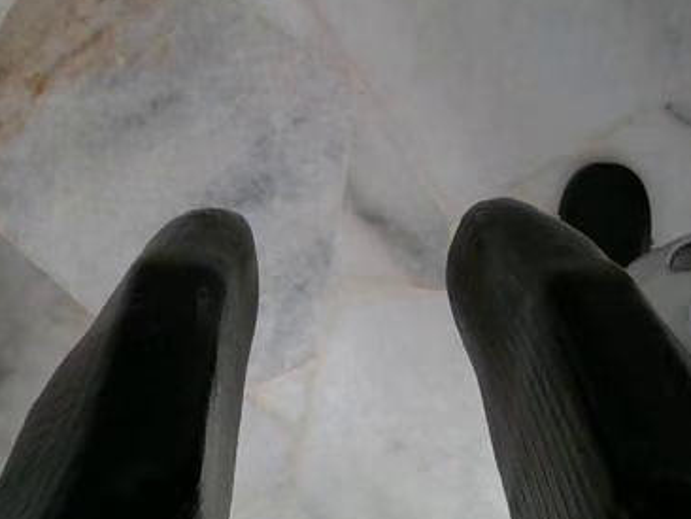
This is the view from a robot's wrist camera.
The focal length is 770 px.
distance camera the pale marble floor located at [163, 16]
69.5 centimetres, roughly.
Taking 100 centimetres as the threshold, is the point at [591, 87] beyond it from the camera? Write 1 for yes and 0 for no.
0
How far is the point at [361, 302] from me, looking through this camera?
The depth is 69.0 centimetres.
